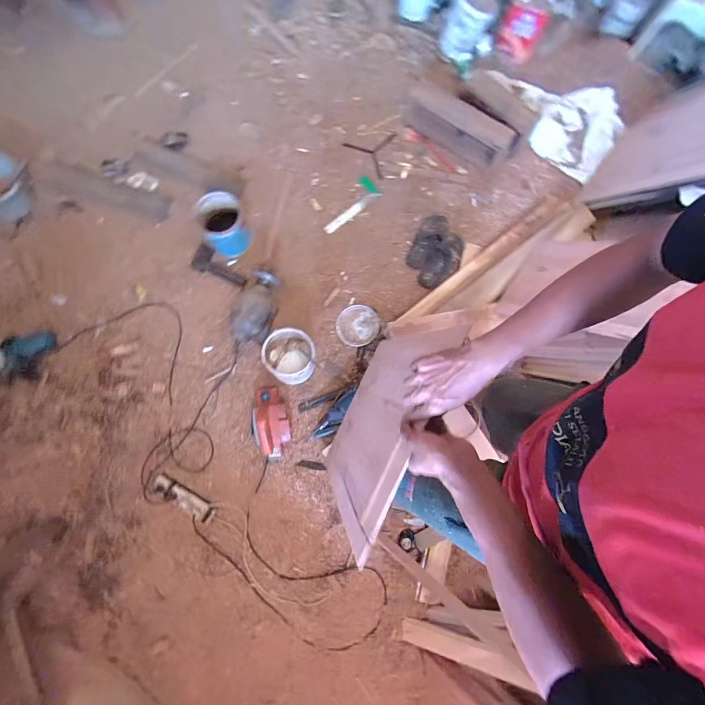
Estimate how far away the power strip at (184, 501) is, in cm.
124.1
